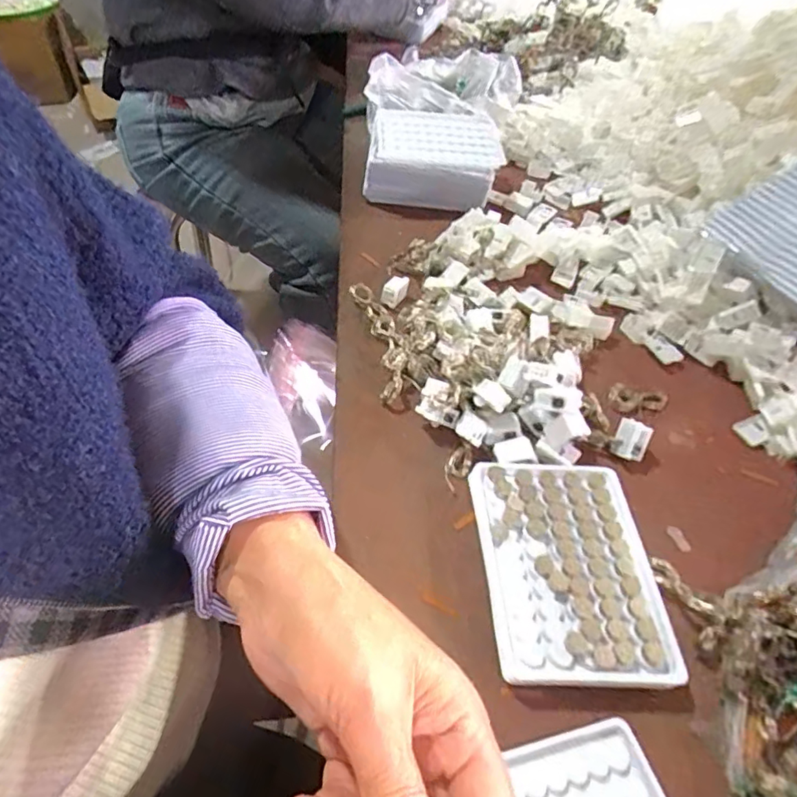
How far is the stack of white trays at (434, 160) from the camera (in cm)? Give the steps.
Edges: (366, 160), (505, 160)
Physical span ≈ 15.4 cm
Span in pixels = 505 - 366 = 139 px
Focal length ≈ 530 px
Distance = focal length * physical span / span in pixels = 530 * 15.4 / 139 = 58.7 cm
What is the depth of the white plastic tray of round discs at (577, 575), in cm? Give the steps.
Edges: (577, 466), (577, 687)
Physical span ≈ 13.4 cm
Span in pixels = 687 - 466 = 221 px
Distance = focal length * physical span / span in pixels = 530 * 13.4 / 221 = 32.1 cm
